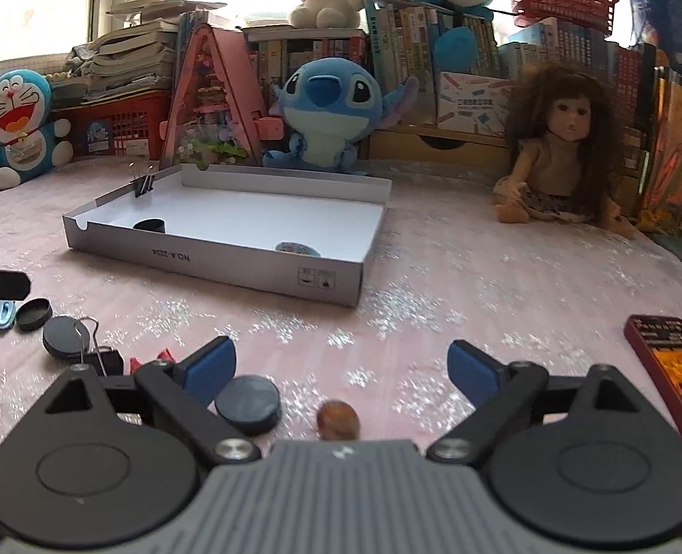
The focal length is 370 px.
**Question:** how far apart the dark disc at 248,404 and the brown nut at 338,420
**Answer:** 1.8 inches

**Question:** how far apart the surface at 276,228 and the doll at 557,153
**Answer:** 15.3 inches

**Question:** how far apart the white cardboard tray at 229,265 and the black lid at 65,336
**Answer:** 5.2 inches

